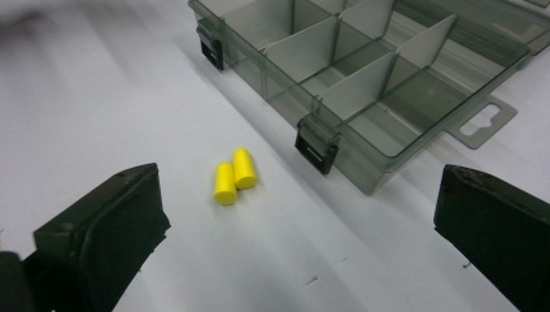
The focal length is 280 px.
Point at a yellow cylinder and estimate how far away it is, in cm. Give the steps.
Location: (245, 172)
Edges: (242, 148), (246, 188)
Apparent size = sqrt((246 - 242)^2 + (188 - 148)^2) = 40 px
Actual size ≈ 2.4 cm
Depth = focal length * actual size / apparent size = 280 * 2.4 / 40 = 16.8 cm
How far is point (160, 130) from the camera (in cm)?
19.1
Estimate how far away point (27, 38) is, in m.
0.251
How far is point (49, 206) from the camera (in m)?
0.161
